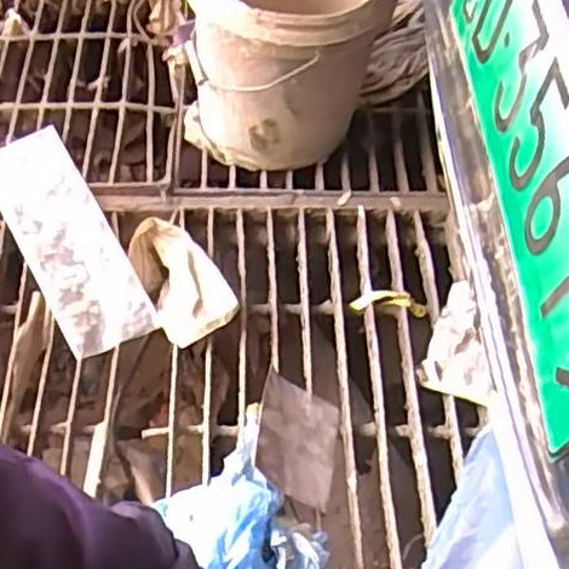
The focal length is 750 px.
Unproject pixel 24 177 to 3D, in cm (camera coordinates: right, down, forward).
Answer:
(-38.0, -15.3, 108.9)

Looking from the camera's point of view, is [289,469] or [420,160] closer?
[289,469]

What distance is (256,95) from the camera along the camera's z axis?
1.020 metres

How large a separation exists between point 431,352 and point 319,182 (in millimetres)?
342

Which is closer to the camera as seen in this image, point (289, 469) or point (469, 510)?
point (469, 510)

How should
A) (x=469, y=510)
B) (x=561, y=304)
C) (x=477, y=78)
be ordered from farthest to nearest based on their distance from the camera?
1. (x=477, y=78)
2. (x=469, y=510)
3. (x=561, y=304)

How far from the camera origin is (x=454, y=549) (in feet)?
1.864

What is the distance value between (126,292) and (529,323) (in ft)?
1.969

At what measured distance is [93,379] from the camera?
3.841ft

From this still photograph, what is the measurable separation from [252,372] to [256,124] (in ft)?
1.184

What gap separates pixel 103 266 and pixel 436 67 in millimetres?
507

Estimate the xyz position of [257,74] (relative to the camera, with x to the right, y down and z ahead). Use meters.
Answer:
(-0.038, -0.258, 0.981)

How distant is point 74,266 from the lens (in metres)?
1.010

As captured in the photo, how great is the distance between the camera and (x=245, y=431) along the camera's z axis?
822mm

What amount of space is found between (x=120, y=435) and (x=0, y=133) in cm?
52.5

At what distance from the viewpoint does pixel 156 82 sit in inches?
52.39

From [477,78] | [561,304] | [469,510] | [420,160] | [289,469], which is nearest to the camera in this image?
[561,304]

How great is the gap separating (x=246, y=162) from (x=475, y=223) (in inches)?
22.74

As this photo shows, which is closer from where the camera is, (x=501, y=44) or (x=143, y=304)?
(x=501, y=44)

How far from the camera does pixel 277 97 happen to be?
1022 mm

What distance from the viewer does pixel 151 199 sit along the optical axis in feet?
3.588

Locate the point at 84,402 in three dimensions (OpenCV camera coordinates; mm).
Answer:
(-327, 193, 1181)

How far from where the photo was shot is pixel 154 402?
43.56 inches
